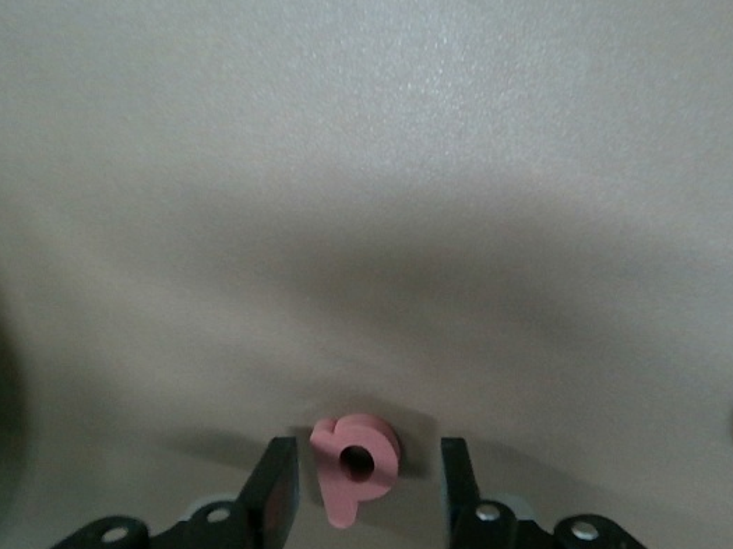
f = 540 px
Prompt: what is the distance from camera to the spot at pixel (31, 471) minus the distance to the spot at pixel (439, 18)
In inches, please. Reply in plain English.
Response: About 1.7 inches further away.

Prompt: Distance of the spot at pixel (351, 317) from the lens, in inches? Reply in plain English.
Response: 6.3 inches or so.

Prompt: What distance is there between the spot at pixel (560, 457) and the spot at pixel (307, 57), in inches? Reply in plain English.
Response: Straight line: 5.4 inches.

